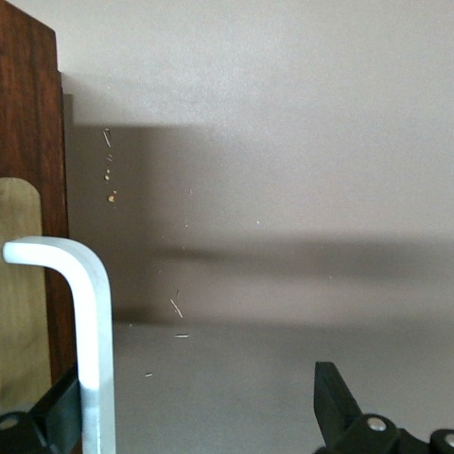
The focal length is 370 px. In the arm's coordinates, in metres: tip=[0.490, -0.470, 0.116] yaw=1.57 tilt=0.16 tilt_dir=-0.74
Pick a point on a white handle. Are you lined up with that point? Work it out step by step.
White handle: pixel (69, 257)
Going straight down, the gripper lands at: (234, 277)
Error right in the picture ≈ -0.038 m
Error up in the picture ≈ 0.061 m
Picture right, in the arm's axes = (cos(yaw), sin(yaw)) = (cos(1.57), sin(1.57)) = (0.001, 1.000)
Picture up, in the arm's axes = (-sin(yaw), cos(yaw)) = (-1.000, 0.001)
Move = error right × picture right + error up × picture up = -0.038 × (0.001, 1.000) + 0.061 × (-1.000, 0.001) = (-0.061, -0.038) m
Target = tip + move = (0.490, -0.470) + (-0.061, -0.038) = (0.429, -0.508) m
Distance to move = √((-0.061)² + (-0.038)²) = 0.072 m
Lined up (within 0.02 m)? 0.072 ≥ 0.02, so no
